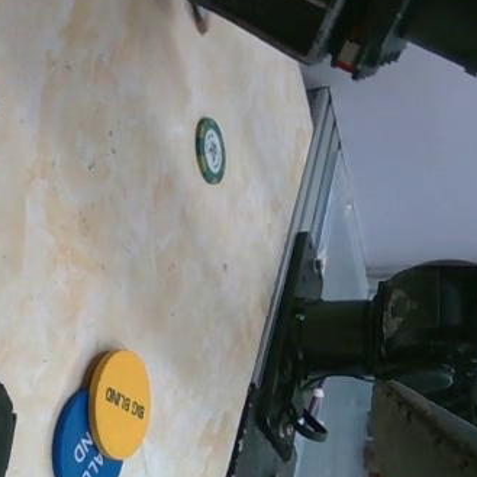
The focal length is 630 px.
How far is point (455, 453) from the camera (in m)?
0.101
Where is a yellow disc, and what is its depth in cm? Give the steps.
Pixel: (122, 380)
Edge pixels: (120, 351), (120, 458)
Span in the image = 458 - 351 = 107 px
Actual span ≈ 4.6 cm
Distance from the camera = focal length × actual span / span in the image = 630 × 4.6 / 107 = 27.1 cm
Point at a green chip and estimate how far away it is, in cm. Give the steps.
Pixel: (212, 150)
Edge pixels: (210, 119), (210, 183)
Span in the image = 183 - 119 = 64 px
Actual span ≈ 3.9 cm
Distance from the camera = focal length × actual span / span in the image = 630 × 3.9 / 64 = 38.4 cm
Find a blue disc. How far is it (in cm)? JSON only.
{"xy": [87, 471], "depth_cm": 25.4}
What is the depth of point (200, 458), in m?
0.366
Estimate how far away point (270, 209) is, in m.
0.496
